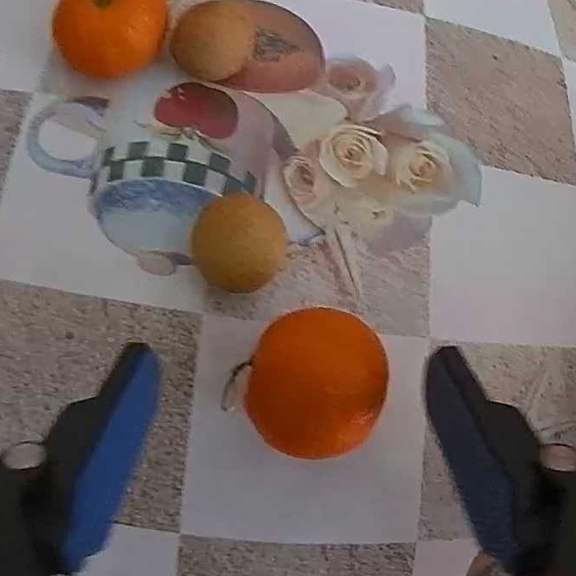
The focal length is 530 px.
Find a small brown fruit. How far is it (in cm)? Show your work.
Pixel: (236, 233)
Opposite edges: (238, 193), (238, 292)
Apparent span = 292 - 193 = 99 px
Physical span ~ 2.5 cm
Depth = focal length * physical span / apparent span = 530 * 2.5 / 99 = 13.4 cm
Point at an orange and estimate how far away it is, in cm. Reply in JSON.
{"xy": [318, 381], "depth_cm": 10.9}
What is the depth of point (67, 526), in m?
0.062
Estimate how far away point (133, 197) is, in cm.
15.0
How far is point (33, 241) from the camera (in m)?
0.140
